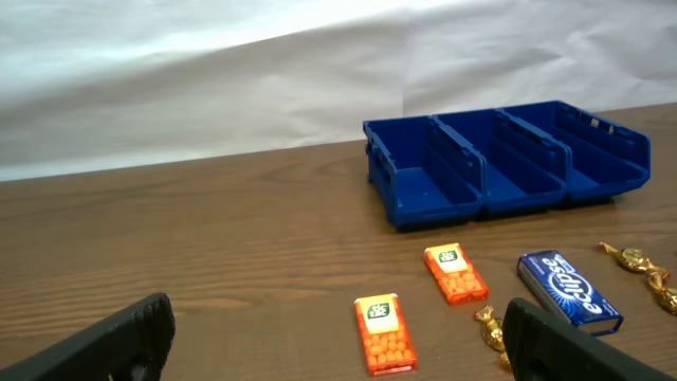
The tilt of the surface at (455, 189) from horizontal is 88 degrees.
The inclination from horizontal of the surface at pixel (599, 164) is 89 degrees.
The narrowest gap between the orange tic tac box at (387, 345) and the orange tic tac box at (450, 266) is 4.5 cm.
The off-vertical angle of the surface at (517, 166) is 4 degrees.
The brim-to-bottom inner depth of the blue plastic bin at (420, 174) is 8.0 cm.
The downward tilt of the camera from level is 31 degrees.
